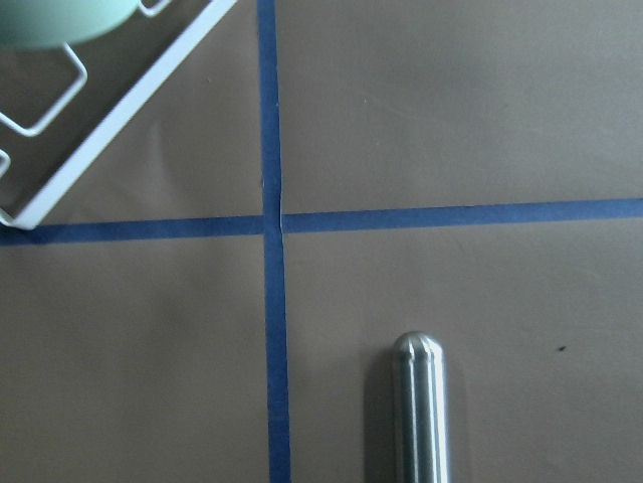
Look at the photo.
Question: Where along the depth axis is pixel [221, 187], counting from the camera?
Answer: 23.5cm

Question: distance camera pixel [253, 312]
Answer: 22.5cm

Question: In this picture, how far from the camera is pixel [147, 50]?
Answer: 24.4cm

